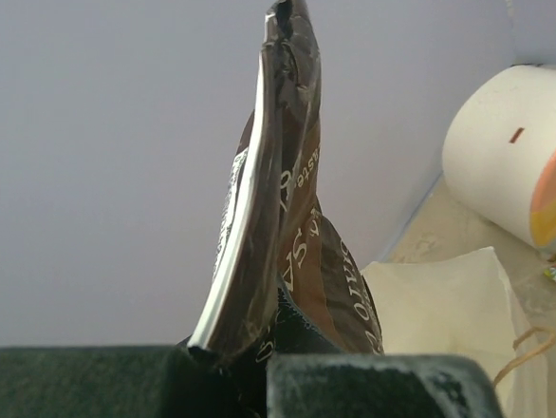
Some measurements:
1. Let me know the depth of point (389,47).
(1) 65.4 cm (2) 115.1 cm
1
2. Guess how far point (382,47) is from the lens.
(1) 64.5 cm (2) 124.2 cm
1
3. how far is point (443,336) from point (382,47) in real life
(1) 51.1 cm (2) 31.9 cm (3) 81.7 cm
1
